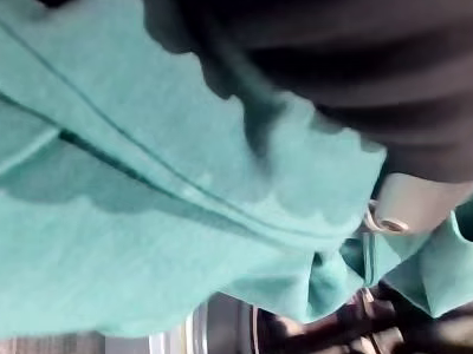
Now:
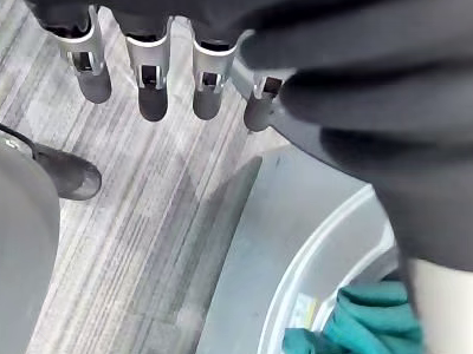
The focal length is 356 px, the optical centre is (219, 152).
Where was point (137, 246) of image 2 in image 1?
hidden
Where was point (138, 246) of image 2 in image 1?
hidden
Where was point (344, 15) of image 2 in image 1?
on the gripper
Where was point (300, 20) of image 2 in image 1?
on the gripper
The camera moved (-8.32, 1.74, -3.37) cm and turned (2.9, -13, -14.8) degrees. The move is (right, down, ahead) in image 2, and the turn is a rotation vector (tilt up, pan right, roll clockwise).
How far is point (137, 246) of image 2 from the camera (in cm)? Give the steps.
Match in image 1: hidden, so can't triangulate
Depth ≈ 59.5 cm
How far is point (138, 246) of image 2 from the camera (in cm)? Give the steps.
Match in image 1: hidden, so can't triangulate
Depth ≈ 59.5 cm
